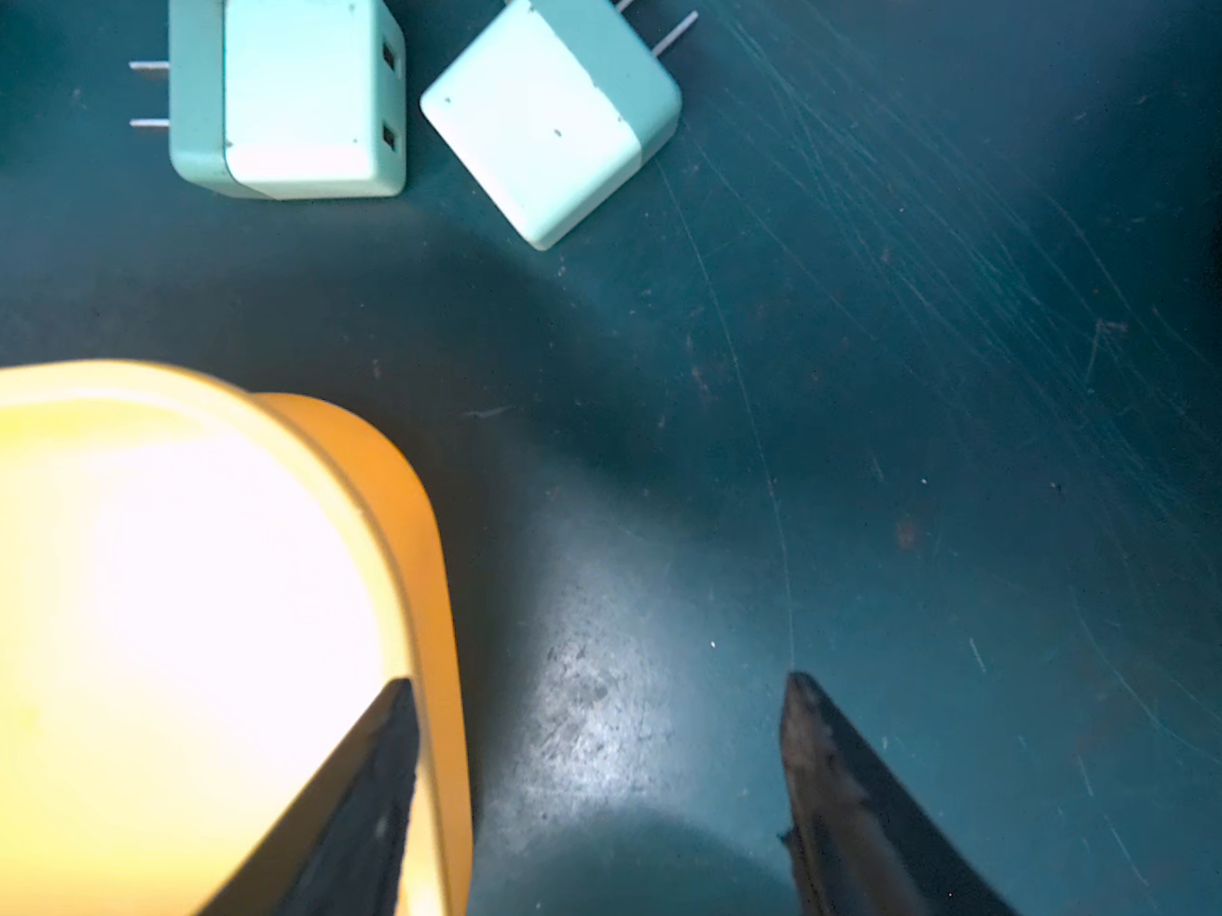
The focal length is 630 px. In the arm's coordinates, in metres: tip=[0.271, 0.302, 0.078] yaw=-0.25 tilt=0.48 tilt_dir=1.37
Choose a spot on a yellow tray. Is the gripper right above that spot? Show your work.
Yellow tray: pixel (61, 595)
Spot straight below the gripper: (596, 588)
Offset right in the image ≈ -0.138 m
Offset up in the image ≈ -0.004 m
Image right, in the arm's axes = (cos(yaw), sin(yaw)) = (cos(-0.25), sin(-0.25)) = (0.969, -0.247)
Image up, in the arm's axes = (-sin(yaw), cos(yaw)) = (0.247, 0.969)
Move = offset right * image right + offset up * image up = -0.138 * (0.969, -0.247) + (-0.004) * (0.247, 0.969) = (-0.135, 0.030) m
New position = tip + move = (0.271, 0.302) + (-0.135, 0.030) = (0.136, 0.332) m
Distance to move = sqrt((-0.135)^2 + 0.030^2) = 0.138 m
Lined up (within 0.02 m)? 0.138 >= 0.02, so no
